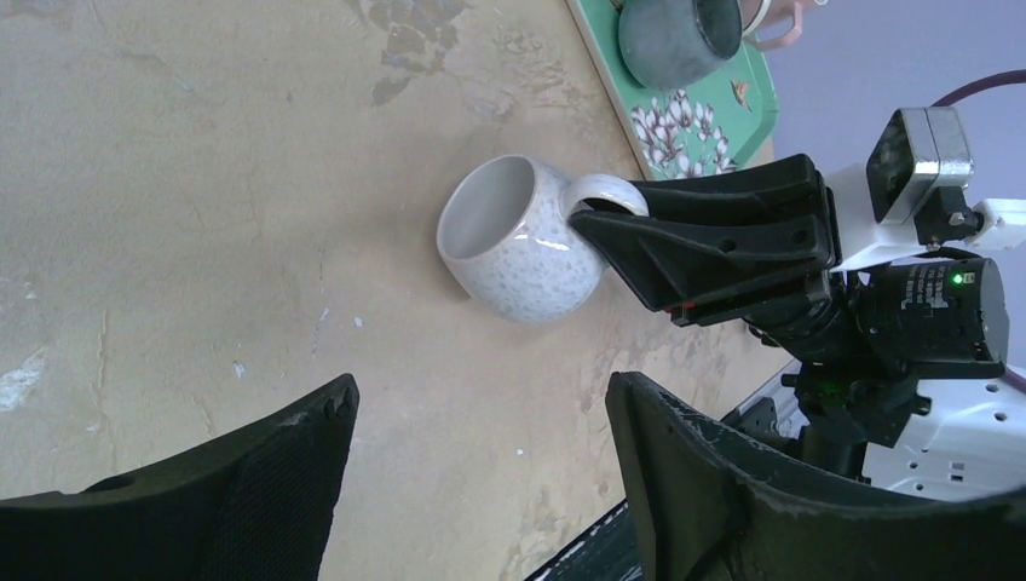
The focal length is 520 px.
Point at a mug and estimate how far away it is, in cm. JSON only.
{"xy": [514, 246], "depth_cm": 27.6}
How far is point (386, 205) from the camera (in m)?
0.335
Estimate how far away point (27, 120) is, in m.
0.226
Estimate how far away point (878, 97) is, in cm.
63.5
